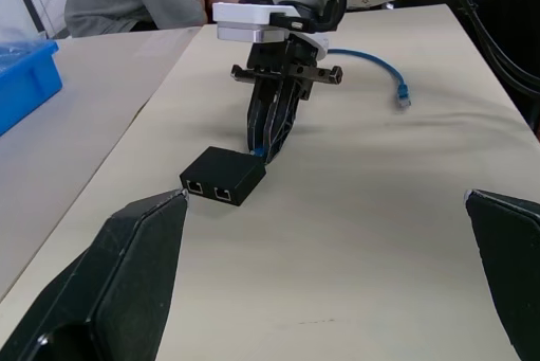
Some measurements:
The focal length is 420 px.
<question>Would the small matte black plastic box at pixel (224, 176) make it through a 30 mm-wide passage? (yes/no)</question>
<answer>No</answer>
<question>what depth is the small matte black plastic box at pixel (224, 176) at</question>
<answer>32.1 cm</answer>
